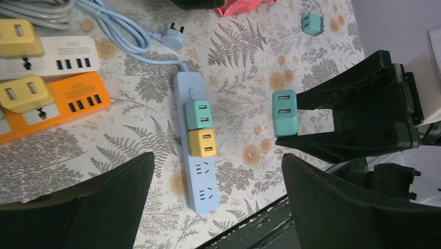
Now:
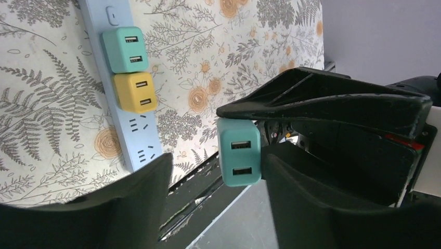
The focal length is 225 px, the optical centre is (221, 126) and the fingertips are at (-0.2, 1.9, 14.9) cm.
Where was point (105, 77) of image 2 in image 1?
[183, 133]
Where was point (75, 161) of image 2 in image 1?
[155, 193]
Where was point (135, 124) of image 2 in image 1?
[200, 168]
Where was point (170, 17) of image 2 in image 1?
[230, 94]
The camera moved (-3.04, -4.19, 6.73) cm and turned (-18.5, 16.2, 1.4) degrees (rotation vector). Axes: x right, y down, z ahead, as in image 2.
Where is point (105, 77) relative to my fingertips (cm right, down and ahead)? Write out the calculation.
Match in image 1: (183, 133)
Lens distortion: small
Corrected for the turn = (183, 133) rotated by (18.5, -16.2, -1.4) degrees = (107, 57)
Shift in y = 57 - 77 = -20 px
Pixels from centre = 57 - 126 = -69 px
Depth = (focal length * move down - pixels from centre * move ahead) / shift = (225 * (-4.19) - (-69) * 6.73) / (-20) = (-942.75 - (-464.37)) / (-20) = -478.38 / (-20) = 23.9 cm
Right of the camera ≈ -12.5 cm
Down from the camera ≈ -5.4 cm
From the fingertips = (right, down, depth) - fingertips = (-12.5, -5.4, 23.9) - (-0.2, 1.9, 14.9) = (-12.3, -7.3, 9.0) cm
Would the fingertips close on that exact spot? no
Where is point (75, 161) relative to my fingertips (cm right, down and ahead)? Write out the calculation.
Match in image 1: (155, 193)
Lens distortion: small
Corrected for the turn = (155, 193) rotated by (18.5, -16.2, -1.4) degrees = (83, 124)
Shift in y = 124 - 161 = -37 px
Pixels from centre = 124 - 126 = -2 px
Depth = (focal length * move down - pixels from centre * move ahead) / shift = (225 * (-4.19) - (-2) * 6.73) / (-37) = (-942.75 - (-13.46)) / (-37) = -929.29 / (-37) = 25.1 cm
Right of the camera ≈ -16.5 cm
Down from the camera ≈ 3.9 cm
From the fingertips = (right, down, depth) - fingertips = (-16.5, 3.9, 25.1) - (-0.2, 1.9, 14.9) = (-16.3, 2.0, 10.2) cm
Would the fingertips close on that exact spot? no
